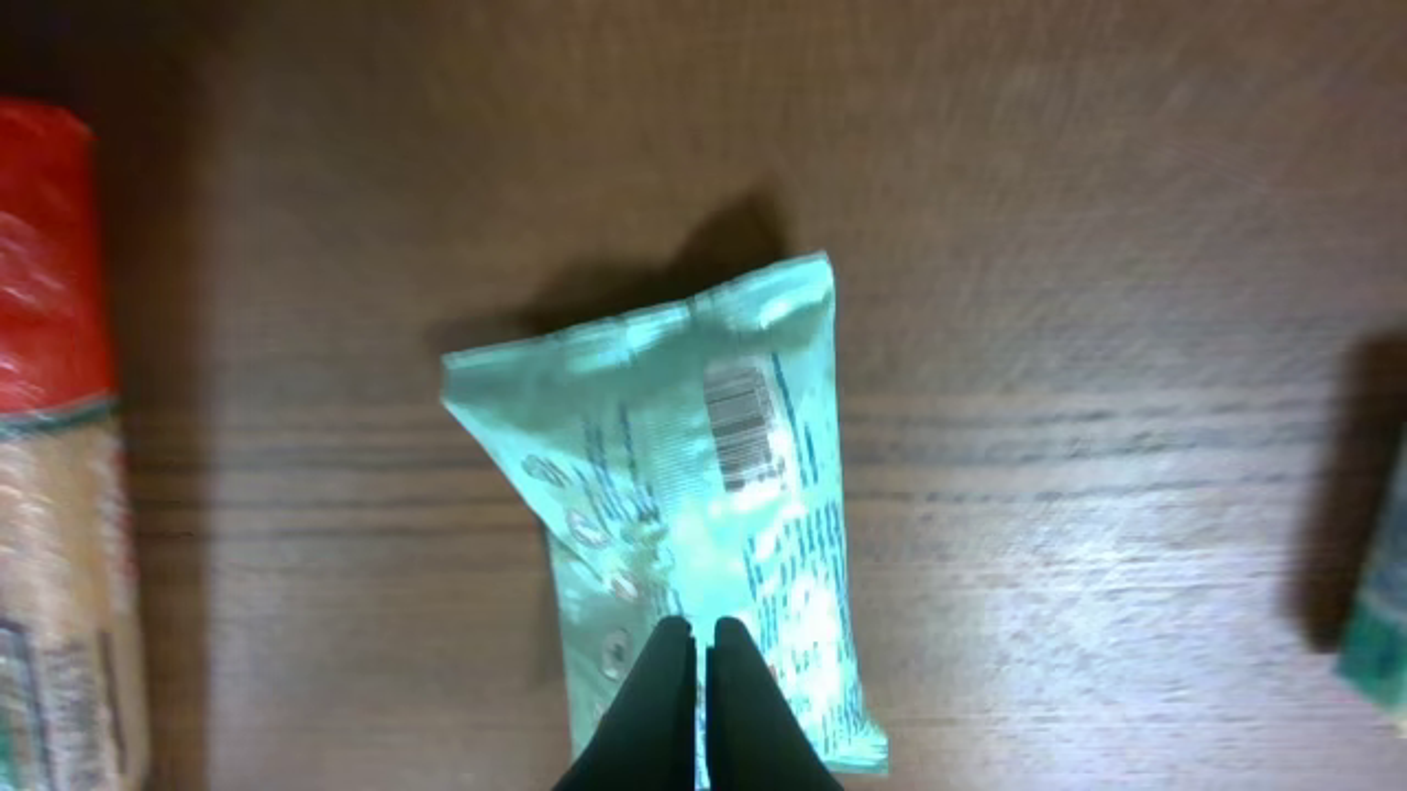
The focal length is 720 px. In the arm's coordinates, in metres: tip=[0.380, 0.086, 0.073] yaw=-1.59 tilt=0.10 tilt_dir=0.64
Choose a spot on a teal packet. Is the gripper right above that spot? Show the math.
Teal packet: at (647, 416)
Going straight down, the gripper lands at: (714, 466)
Offset right in the image ≈ -0.014 m
Offset up in the image ≈ 0.010 m
Image right, in the arm's axes = (cos(yaw), sin(yaw)) = (cos(-1.59), sin(-1.59)) = (-0.019, -1.000)
Image up, in the arm's axes = (-sin(yaw), cos(yaw)) = (1.000, -0.019)
Move = offset right · image right + offset up · image up = -0.014 · (-0.019, -1.000) + 0.010 · (1.000, -0.019) = (0.010, 0.014) m
Target = tip + move = (0.380, 0.086) + (0.010, 0.014) = (0.390, 0.100) m
Length of the move = √(0.010² + 0.014²) = 0.017 m
Lined up (within 0.02 m)? 0.017 < 0.02, so yes
